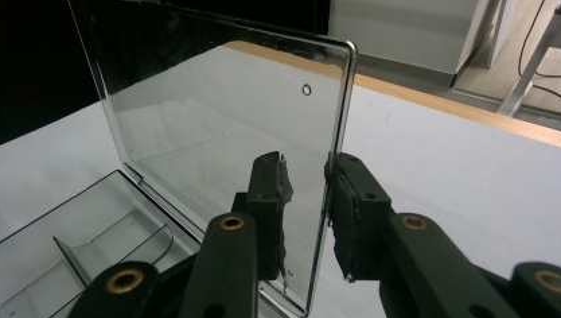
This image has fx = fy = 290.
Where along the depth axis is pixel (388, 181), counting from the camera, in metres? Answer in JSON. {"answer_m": 0.256}
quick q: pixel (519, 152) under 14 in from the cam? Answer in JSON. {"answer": true}
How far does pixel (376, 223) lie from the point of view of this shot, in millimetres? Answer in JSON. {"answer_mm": 74}
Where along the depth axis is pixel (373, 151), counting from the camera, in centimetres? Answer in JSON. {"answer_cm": 28.5}
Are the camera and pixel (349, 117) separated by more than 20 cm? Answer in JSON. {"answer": true}
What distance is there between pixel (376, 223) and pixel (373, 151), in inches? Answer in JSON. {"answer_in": 8.8}
